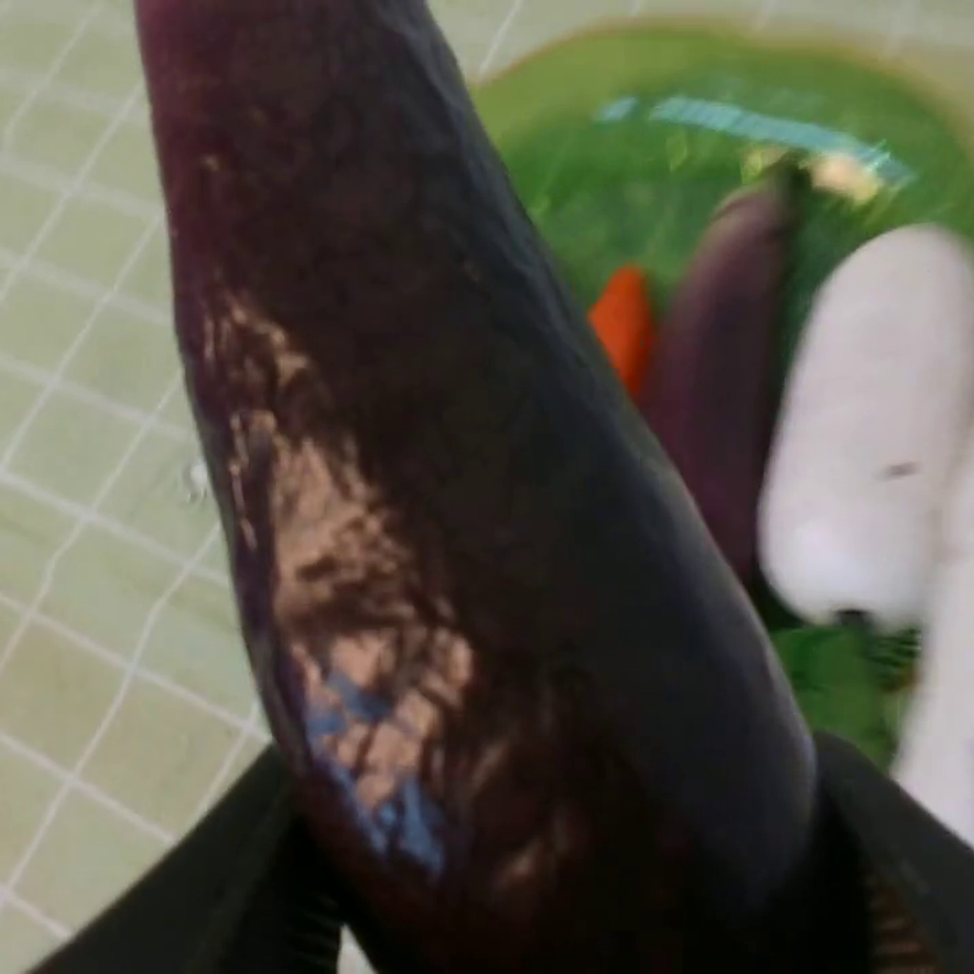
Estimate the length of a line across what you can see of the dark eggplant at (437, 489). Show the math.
True span ~ 3.3 cm
Edges: (229, 552), (642, 428)
Apparent span = sqrt((642 - 229)**2 + (552 - 428)**2) = 431 px
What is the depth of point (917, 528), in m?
0.32
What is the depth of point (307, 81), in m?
0.10
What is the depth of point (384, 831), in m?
0.08
